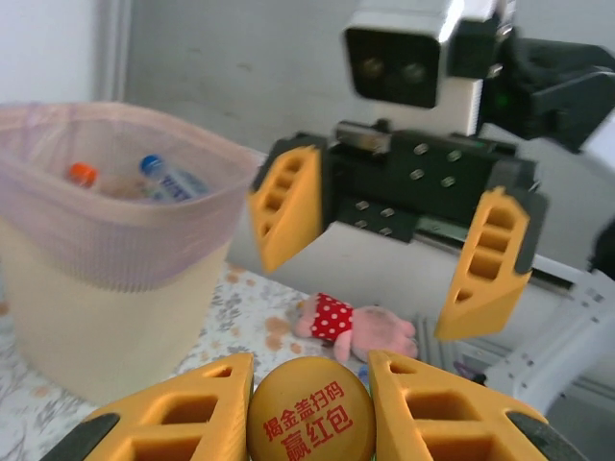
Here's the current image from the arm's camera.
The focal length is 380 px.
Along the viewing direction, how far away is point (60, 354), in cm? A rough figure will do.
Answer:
42 cm
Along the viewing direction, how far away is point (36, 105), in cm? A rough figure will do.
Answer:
42 cm
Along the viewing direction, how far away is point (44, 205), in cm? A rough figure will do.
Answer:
32 cm
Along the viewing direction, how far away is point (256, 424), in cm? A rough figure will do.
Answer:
7 cm
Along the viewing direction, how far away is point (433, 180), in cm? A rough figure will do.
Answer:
20 cm
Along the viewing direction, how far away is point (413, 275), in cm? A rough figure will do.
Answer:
85 cm
